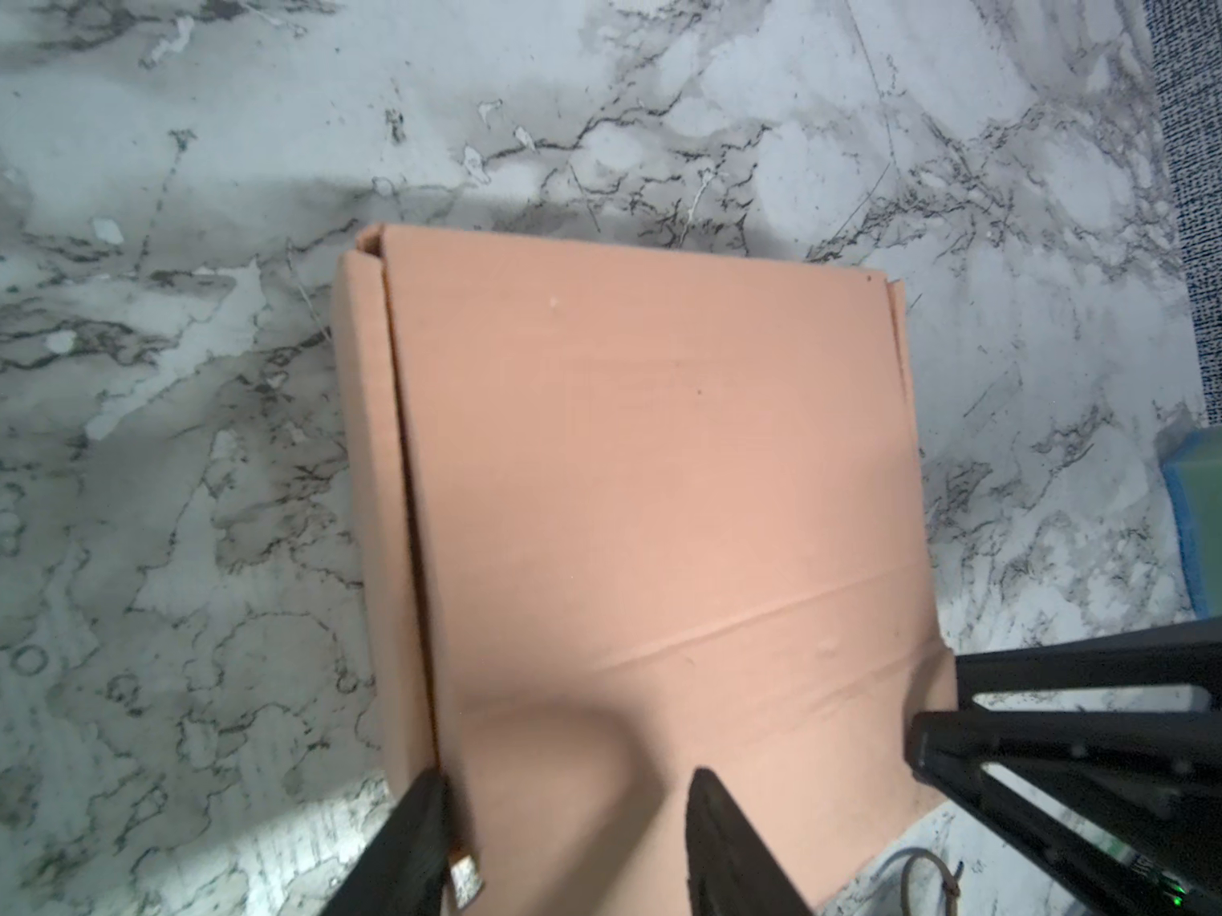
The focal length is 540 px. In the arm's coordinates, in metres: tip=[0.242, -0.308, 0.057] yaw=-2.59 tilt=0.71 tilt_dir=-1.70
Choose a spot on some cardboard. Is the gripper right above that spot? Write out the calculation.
Cardboard: pixel (650, 583)
Where the gripper would land: (559, 794)
Error right in the image ≈ 0.017 m
Error up in the image ≈ 0.034 m
Image right, in the arm's axes = (cos(yaw), sin(yaw)) = (cos(-2.59), sin(-2.59)) = (-0.852, -0.524)
Image up, in the arm's axes = (-sin(yaw), cos(yaw)) = (0.524, -0.852)
Move = error right × image right + error up × image up = 0.017 × (-0.852, -0.524) + 0.034 × (0.524, -0.852) = (0.003, -0.038) m
New position = tip + move = (0.242, -0.308) + (0.003, -0.038) = (0.245, -0.346) m
Distance to move = √(0.003² + (-0.038)²) = 0.038 m
Lined up (within 0.02 m)? 0.038 ≥ 0.02, so no
